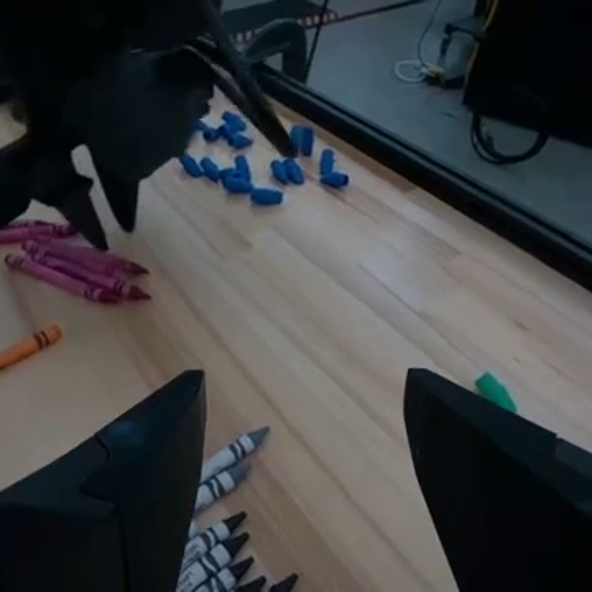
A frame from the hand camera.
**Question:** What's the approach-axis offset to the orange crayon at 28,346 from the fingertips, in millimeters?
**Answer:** around 185 mm

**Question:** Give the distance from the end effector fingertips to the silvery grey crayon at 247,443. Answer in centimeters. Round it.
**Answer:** around 17 cm

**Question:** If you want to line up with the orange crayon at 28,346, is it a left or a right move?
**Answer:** left

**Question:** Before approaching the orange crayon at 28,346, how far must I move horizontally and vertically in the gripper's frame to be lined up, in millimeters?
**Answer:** left 144 mm, then down 80 mm

